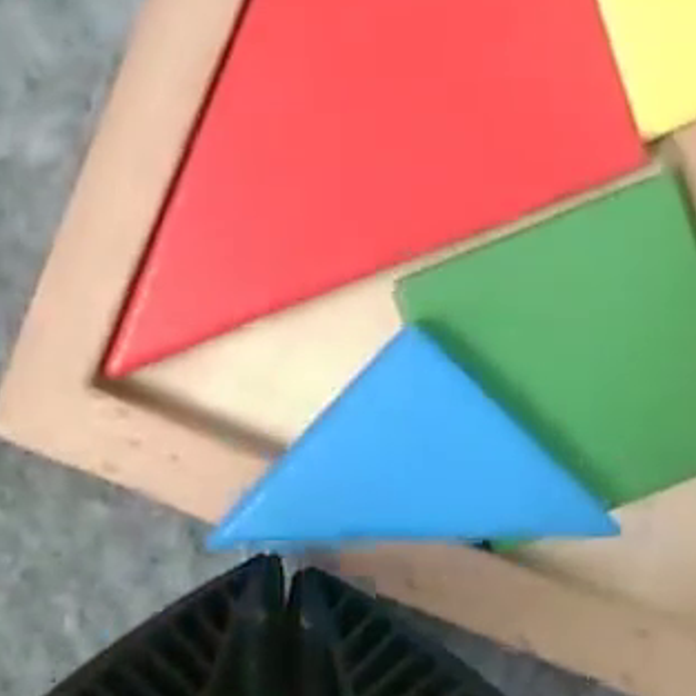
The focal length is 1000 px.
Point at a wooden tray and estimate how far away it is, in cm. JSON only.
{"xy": [67, 379], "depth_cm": 11.9}
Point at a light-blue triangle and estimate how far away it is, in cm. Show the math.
Position in the image: (412, 474)
Opposite edges: (404, 330), (413, 539)
Apparent size = sqrt((413 - 404)^2 + (539 - 330)^2) = 209 px
Physical size: about 2.5 cm
Depth = focal length * physical size / apparent size = 1000 * 2.5 / 209 = 12.0 cm
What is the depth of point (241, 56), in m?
0.113
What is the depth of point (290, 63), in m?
0.114
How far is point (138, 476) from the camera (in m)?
0.122
